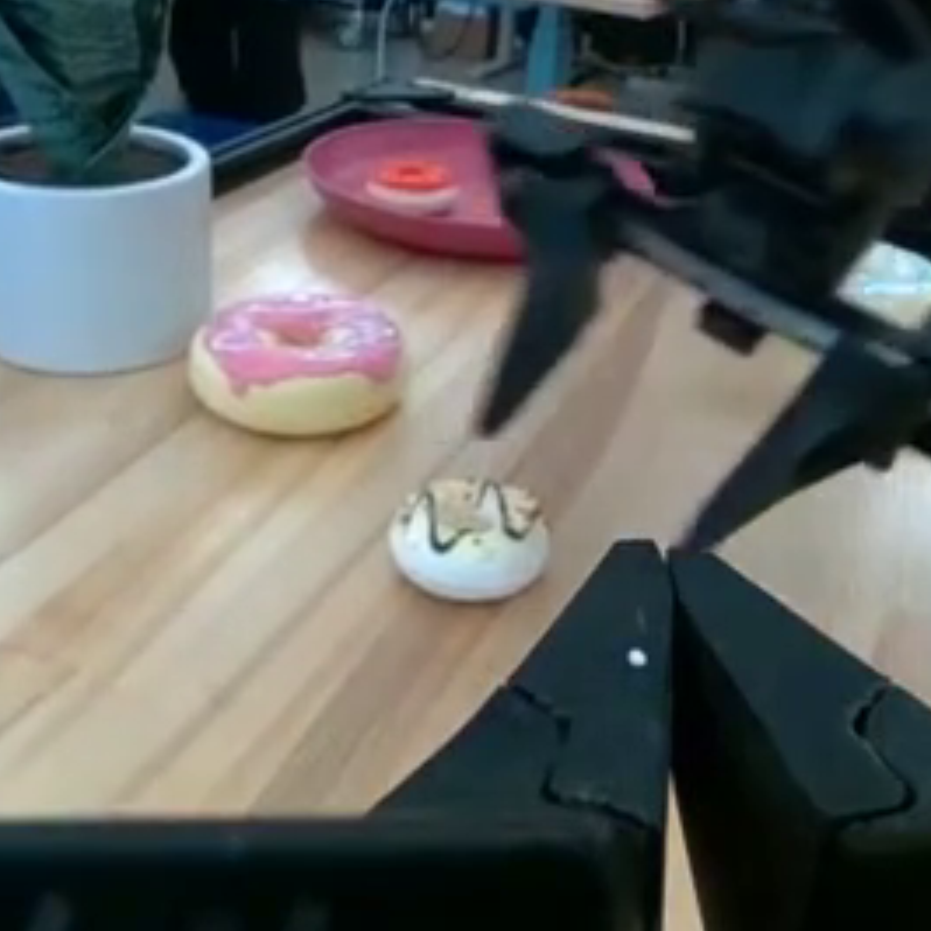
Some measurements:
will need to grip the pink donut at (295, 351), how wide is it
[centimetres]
7.5 centimeters

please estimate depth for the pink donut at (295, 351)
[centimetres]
41.8 centimeters

